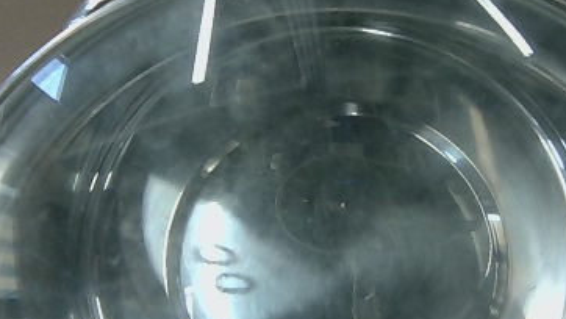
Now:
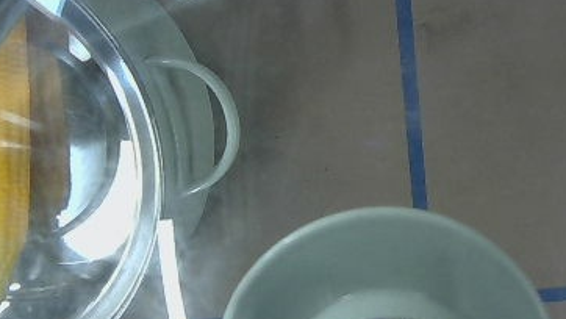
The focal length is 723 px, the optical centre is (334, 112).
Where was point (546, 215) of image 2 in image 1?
out of view
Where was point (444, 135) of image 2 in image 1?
out of view
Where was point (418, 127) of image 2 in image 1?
out of view
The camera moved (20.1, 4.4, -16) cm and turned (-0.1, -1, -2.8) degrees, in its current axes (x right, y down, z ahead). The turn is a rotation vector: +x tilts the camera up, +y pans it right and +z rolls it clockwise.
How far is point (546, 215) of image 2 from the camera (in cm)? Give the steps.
In image 1: out of view, so can't triangulate
Depth ~ 48.6 cm
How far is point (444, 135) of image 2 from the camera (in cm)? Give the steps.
In image 1: out of view, so can't triangulate
Depth ~ 47.9 cm
